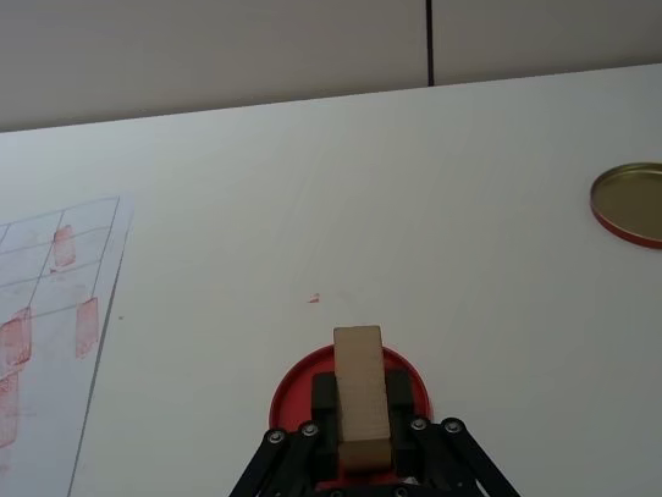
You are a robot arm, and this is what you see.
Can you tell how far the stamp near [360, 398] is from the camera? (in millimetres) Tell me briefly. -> The stamp near [360, 398] appears at a camera distance of 163 mm.
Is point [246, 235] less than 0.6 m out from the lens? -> yes
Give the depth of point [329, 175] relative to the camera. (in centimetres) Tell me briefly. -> Point [329, 175] appears at a camera distance of 29.3 cm.
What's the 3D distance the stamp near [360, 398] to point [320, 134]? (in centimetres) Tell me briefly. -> Straight-line distance, the stamp near [360, 398] to point [320, 134]: 20.3 cm.
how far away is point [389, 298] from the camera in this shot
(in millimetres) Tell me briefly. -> Point [389, 298] sits 231 mm from the camera.
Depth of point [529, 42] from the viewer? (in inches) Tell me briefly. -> In this image, the depth of point [529, 42] is roughly 13.7 in.
